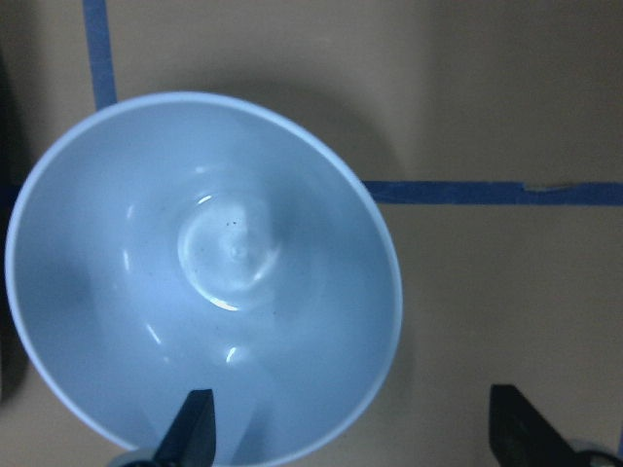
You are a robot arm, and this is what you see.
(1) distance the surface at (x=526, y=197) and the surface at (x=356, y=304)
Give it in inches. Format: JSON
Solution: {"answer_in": 3.4}
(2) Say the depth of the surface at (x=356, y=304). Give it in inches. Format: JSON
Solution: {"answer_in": 6.7}
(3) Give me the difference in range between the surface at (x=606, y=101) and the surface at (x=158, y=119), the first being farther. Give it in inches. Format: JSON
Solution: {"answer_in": 1.3}
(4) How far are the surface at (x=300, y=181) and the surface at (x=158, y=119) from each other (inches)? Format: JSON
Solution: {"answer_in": 2.1}
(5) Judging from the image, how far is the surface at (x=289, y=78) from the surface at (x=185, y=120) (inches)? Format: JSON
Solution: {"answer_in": 2.2}
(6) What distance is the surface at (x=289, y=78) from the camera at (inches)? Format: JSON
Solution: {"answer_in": 7.2}
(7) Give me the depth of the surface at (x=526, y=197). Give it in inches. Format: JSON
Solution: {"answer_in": 7.4}
